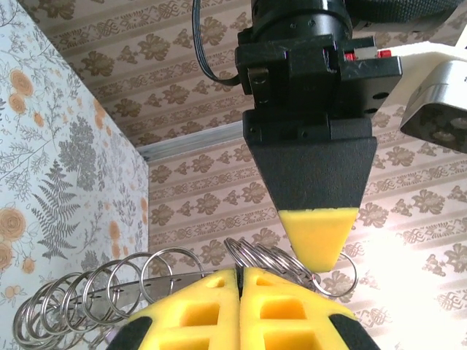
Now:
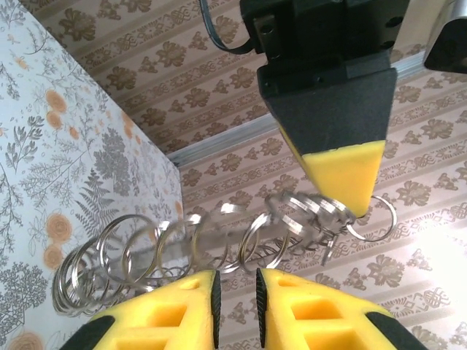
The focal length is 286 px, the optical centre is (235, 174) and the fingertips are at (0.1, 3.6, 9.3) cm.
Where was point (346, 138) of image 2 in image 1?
[323, 200]
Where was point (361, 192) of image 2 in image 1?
[330, 252]
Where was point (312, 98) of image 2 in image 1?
[295, 154]
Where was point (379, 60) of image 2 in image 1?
[362, 126]
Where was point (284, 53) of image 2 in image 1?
[273, 100]
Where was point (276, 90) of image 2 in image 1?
[260, 136]
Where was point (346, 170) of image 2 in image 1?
[319, 231]
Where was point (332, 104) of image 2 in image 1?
[313, 164]
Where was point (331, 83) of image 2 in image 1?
[315, 142]
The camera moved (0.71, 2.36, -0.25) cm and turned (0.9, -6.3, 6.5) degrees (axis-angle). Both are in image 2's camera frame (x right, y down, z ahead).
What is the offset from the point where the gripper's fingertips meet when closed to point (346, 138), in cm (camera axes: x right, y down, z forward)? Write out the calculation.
In image 1: (323, 200)
Lens distortion: small
Corrected for the turn = (323, 200) rotated by (-0.9, 6.3, -6.5) degrees = (362, 193)
Parallax in y = 193 - 138 = 55 px
Pixels from centre = 193 - 174 = 19 px
Depth = (focal length · move down - pixels from centre · move ahead) / parallax = (286 · 2.36 - 19 · (-0.25)) / 55 = (674.96 - (-4.75)) / 55 = 679.71 / 55 = 12.4 cm
Right of the camera = (x - centre x) · depth / focal length = (346 - 235) · 12.4 / 286 = 4.8 cm
Down from the camera = (y - centre y) · depth / focal length = (138 - 174) · 12.4 / 286 = -1.6 cm
Offset = (right, down, depth) - fingertips = (4.8, -1.6, 12.4) - (0.1, 3.6, 9.3) = (4.7, -5.2, 3.1) cm
Between the fingers? no
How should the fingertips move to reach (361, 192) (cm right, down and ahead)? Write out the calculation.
In image 1: (330, 252)
Lens distortion: small
Corrected for the turn = (330, 252) rotated by (-0.9, 6.3, -6.5) degrees = (376, 247)
Parallax in y = 247 - 192 = 55 px
Pixels from centre = 247 - 174 = 73 px
Depth = (focal length · move down - pixels from centre · move ahead) / parallax = (286 · 2.36 - 73 · (-0.25)) / 55 = (674.96 - (-18.25)) / 55 = 693.21 / 55 = 12.6 cm
Right of the camera = (x - centre x) · depth / focal length = (361 - 235) · 12.6 / 286 = 5.6 cm
Down from the camera = (y - centre y) · depth / focal length = (192 - 174) · 12.6 / 286 = 0.8 cm
Offset = (right, down, depth) - fingertips = (5.6, 0.8, 12.6) - (0.1, 3.6, 9.3) = (5.5, -2.8, 3.3) cm
Between the fingers? no
